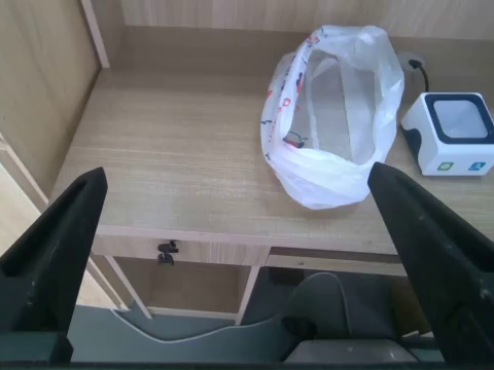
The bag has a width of 194 mm.
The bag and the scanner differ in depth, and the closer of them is the scanner.
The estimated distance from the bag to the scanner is 183 mm.
